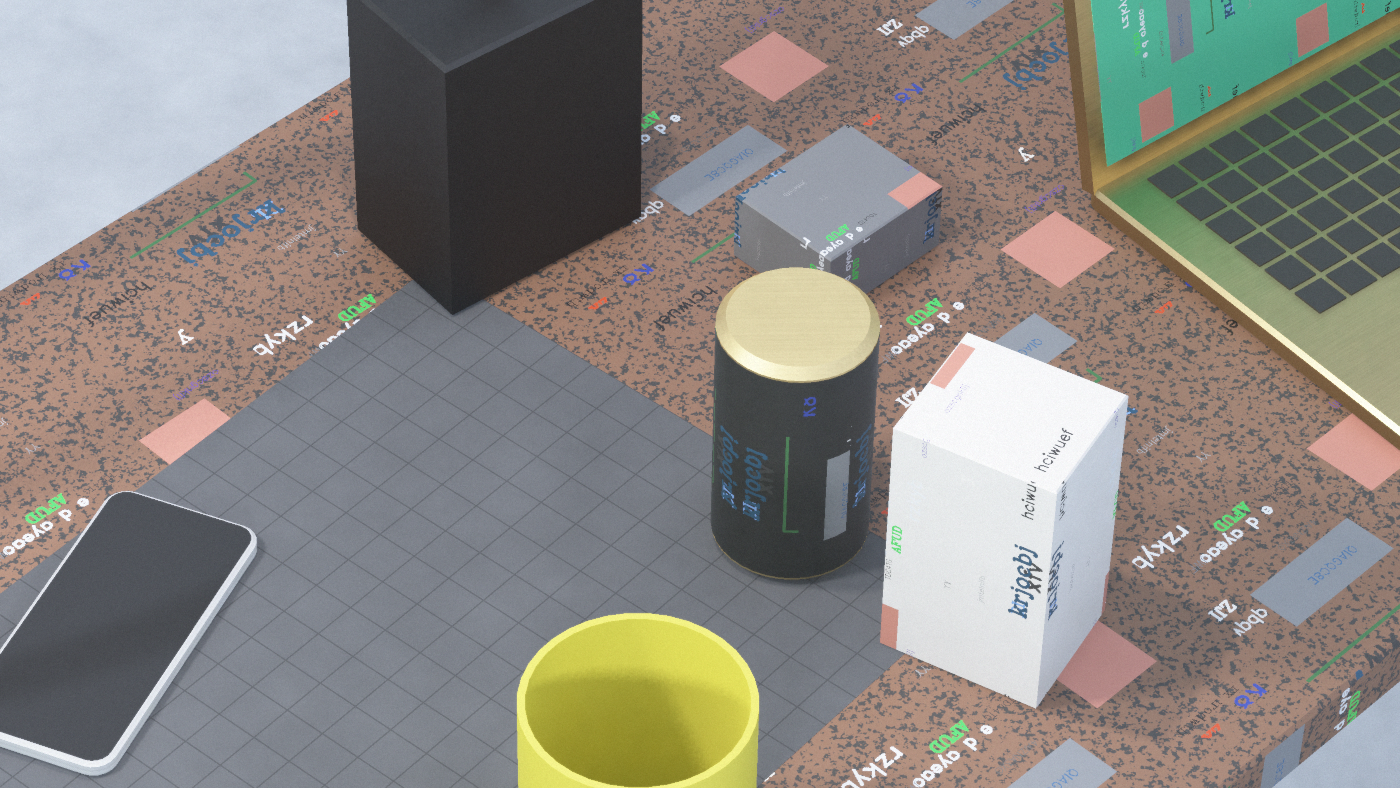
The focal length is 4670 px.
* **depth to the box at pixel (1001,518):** 1.82 m
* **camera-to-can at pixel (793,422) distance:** 1.86 m
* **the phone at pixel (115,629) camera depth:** 1.89 m
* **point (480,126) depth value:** 1.98 m
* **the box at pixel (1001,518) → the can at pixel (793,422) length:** 0.10 m
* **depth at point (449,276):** 2.02 m
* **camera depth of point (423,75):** 1.96 m
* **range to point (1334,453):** 1.99 m
